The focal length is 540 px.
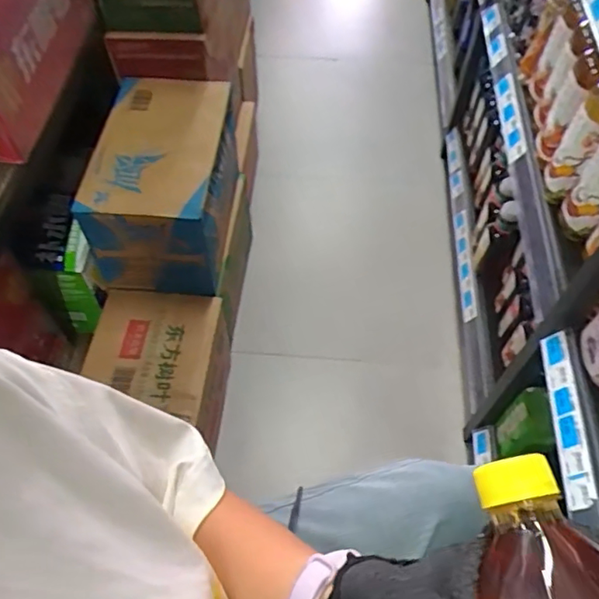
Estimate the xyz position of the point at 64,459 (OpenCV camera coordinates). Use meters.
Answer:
(-0.106, 0.072, 0.243)

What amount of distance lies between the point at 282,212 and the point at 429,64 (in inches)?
35.40

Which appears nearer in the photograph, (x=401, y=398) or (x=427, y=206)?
(x=401, y=398)

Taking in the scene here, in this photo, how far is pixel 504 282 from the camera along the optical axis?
115.8cm

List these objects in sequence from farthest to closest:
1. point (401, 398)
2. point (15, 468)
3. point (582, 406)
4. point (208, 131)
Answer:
point (401, 398) → point (208, 131) → point (582, 406) → point (15, 468)

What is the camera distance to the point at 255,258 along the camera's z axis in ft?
5.442

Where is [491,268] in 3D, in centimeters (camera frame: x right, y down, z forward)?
(42.3, -6.9, 119.6)

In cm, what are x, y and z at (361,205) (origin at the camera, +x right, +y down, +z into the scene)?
(18.5, -28.4, 163.2)

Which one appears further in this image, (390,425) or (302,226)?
(302,226)

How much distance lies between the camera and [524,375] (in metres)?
0.924

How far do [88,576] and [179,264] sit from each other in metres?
0.783

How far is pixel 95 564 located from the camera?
0.239 m

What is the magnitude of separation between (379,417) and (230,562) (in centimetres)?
99.5

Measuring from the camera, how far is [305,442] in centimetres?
131.2

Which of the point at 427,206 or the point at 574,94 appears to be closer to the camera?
the point at 574,94

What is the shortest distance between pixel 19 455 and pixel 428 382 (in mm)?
1133

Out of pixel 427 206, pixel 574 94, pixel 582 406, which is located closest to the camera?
pixel 582 406

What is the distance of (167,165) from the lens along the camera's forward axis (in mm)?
932

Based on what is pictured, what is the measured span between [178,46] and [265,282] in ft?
2.563

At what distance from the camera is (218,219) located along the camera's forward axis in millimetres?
1044

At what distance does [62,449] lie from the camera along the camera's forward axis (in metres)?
0.244

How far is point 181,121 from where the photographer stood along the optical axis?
102.0 cm

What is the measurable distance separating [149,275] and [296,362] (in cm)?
42.6
